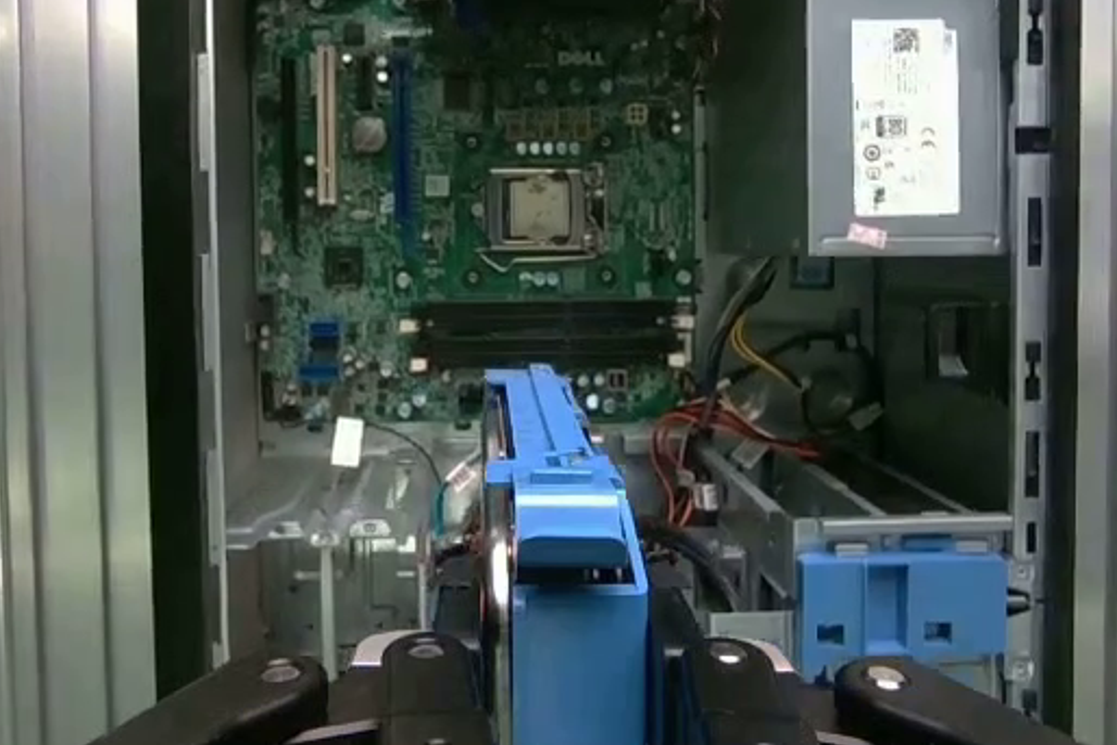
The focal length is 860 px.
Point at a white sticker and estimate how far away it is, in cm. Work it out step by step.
Location: (905, 116)
Endpoints: (906, 20), (906, 216)
Size in the image = 216 - 20 = 196 px
Actual size ≈ 7.8 cm
Depth = focal length * actual size / size in the image = 860 * 7.8 / 196 = 34.2 cm
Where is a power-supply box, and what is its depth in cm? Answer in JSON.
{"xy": [796, 61], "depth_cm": 35.3}
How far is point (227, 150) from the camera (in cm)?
42.9
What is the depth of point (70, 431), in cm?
49.7
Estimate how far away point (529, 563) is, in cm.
13.6
